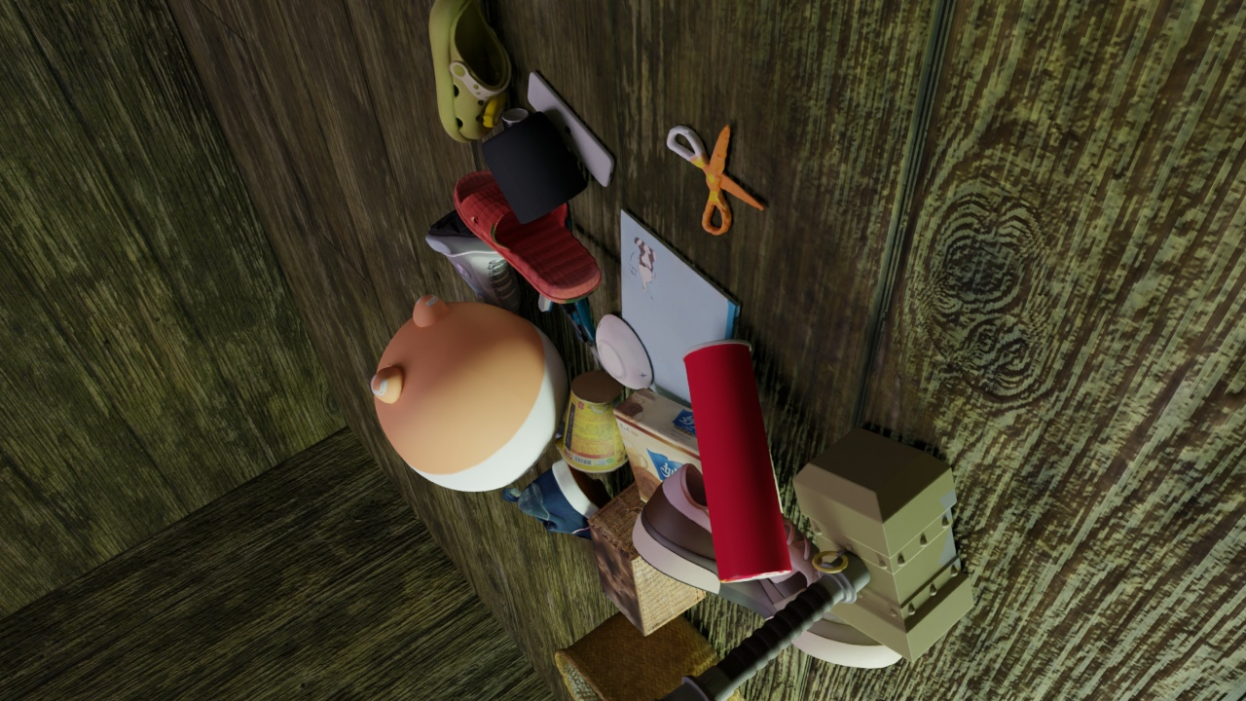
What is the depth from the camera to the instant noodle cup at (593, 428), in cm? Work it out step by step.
Opposite edges: (590, 371), (595, 473)
Real span across the view: about 13.9 cm
Span in pixels = sqrt((595 - 590)^2 + (473 - 371)^2) = 102 px
Focal length: about 890 px
Distance = focal length * real span / span in pixels = 890 * 13.9 / 102 = 121.3 cm
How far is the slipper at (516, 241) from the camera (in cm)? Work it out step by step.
Opposite edges: (464, 174), (593, 291)
Real span across the view: about 20.4 cm
Span in pixels = sqrt((593 - 464)^2 + (291 - 174)^2) = 174 px
Distance = focal length * real span / span in pixels = 890 * 20.4 / 174 = 104.3 cm
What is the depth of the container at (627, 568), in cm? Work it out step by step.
Opposite edges: (600, 509), (672, 619)
Real span across the view: about 18.8 cm
Span in pixels = sqrt((672 - 600)^2 + (619 - 509)^2) = 131 px
Distance = focal length * real span / span in pixels = 890 * 18.8 / 131 = 127.7 cm
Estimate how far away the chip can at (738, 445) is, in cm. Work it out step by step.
Opposite edges: (716, 341), (754, 580)
Real span across the view: about 23.0 cm
Span in pixels = sqrt((754 - 716)^2 + (580 - 341)^2) = 242 px
Distance = focal length * real span / span in pixels = 890 * 23.0 / 242 = 84.6 cm
